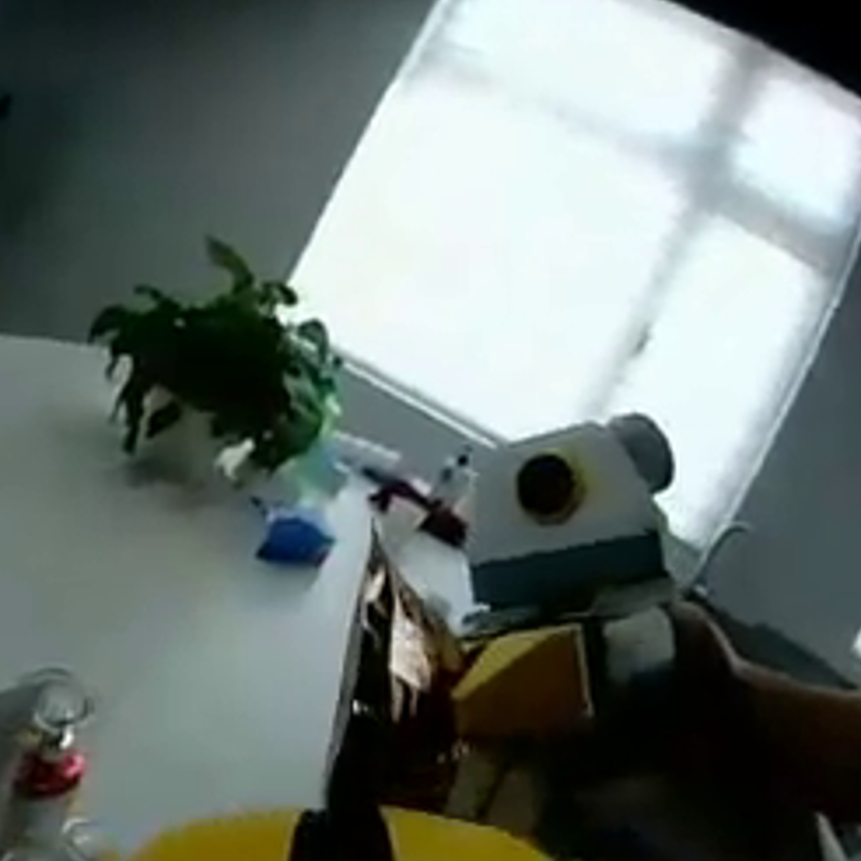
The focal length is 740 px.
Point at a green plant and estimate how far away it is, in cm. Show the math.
Position in the image: (225, 355)
Edge pixels: (163, 291), (277, 468)
Size in the image = sqrt((277 - 163)^2 + (468 - 291)^2) = 211 px
Real size: about 34.1 cm
Depth = focal length * real size / size in the image = 740 * 34.1 / 211 = 119.6 cm
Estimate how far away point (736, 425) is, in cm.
224.4
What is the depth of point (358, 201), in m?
2.646
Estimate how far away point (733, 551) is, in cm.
224.0
